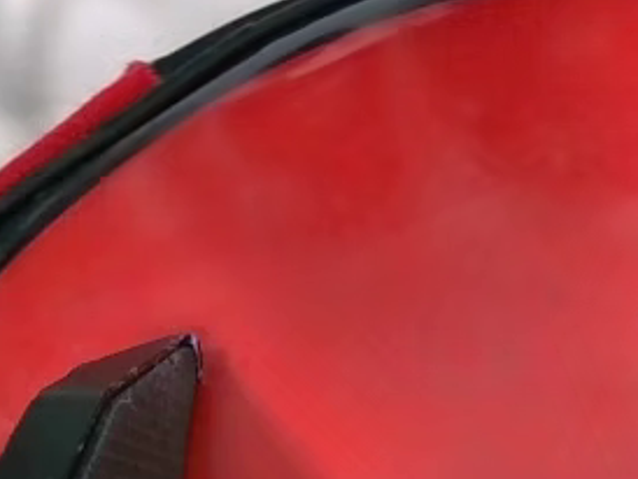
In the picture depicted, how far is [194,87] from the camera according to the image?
0.123 meters

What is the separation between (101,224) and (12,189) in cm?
1.1

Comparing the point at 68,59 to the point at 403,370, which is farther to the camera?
the point at 68,59

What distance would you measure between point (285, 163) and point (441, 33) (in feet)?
0.097

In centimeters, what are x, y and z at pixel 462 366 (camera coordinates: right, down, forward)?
(1.6, 1.4, 10.2)

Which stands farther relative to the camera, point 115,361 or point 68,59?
point 68,59

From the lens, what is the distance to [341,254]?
11.1cm

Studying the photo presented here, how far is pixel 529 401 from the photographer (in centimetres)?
10.0

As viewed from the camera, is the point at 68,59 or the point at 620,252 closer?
the point at 620,252

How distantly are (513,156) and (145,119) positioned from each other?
4.7 cm

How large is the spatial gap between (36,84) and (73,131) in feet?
0.095

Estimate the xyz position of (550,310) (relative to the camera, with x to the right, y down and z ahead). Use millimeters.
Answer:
(27, 8, 105)

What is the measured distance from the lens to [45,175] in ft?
0.374

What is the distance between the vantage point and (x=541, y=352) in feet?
0.337

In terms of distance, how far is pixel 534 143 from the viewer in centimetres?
11.7

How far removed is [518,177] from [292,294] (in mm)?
32

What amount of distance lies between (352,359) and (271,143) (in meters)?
0.032

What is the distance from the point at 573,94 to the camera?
121 mm

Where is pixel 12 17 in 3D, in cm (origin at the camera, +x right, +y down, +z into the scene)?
(-4.8, -3.5, 14.9)

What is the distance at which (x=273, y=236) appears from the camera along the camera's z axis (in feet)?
0.368

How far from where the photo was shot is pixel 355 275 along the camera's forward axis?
0.109 m
